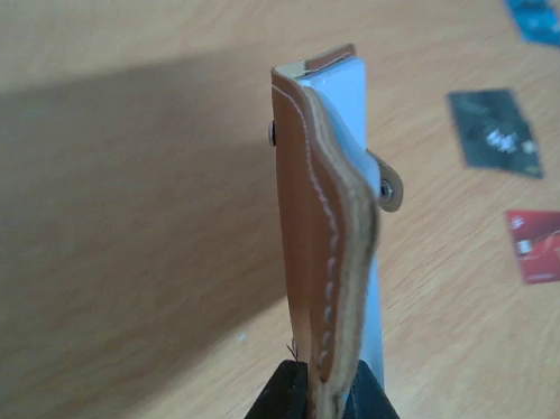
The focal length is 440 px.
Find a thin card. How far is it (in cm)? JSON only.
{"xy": [549, 247], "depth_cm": 31.9}
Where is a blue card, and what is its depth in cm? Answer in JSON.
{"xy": [536, 17], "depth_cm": 43.1}
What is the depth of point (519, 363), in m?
0.27
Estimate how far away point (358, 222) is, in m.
0.07
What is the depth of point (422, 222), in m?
0.26
